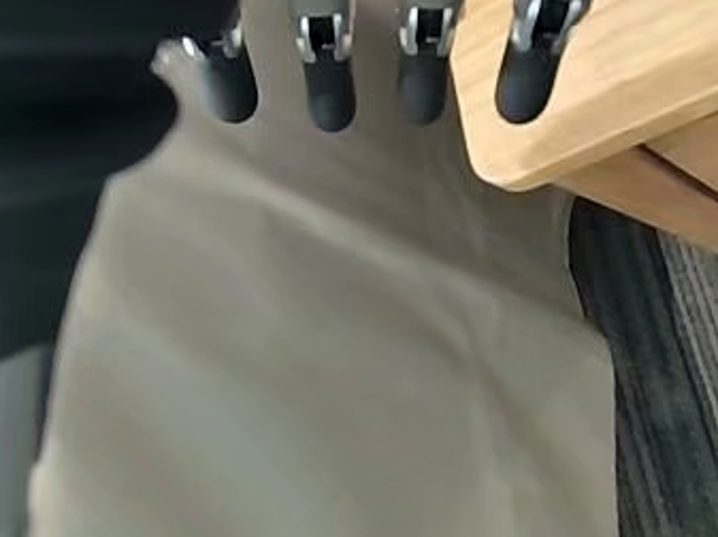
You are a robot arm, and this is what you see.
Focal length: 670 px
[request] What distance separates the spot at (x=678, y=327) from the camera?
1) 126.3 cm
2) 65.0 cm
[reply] 2) 65.0 cm
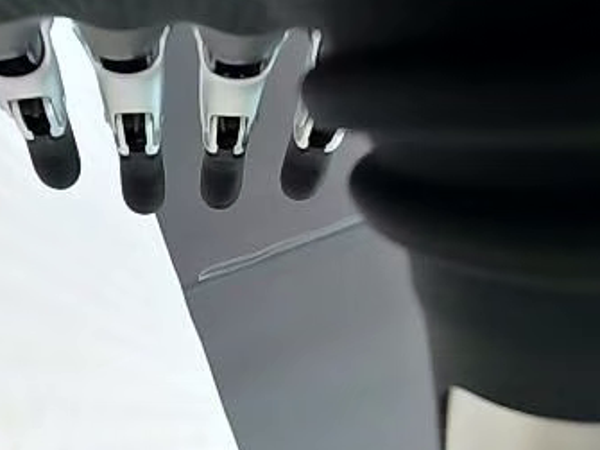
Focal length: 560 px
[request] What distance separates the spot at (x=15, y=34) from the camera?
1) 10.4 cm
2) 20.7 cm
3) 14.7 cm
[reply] 1) 10.4 cm
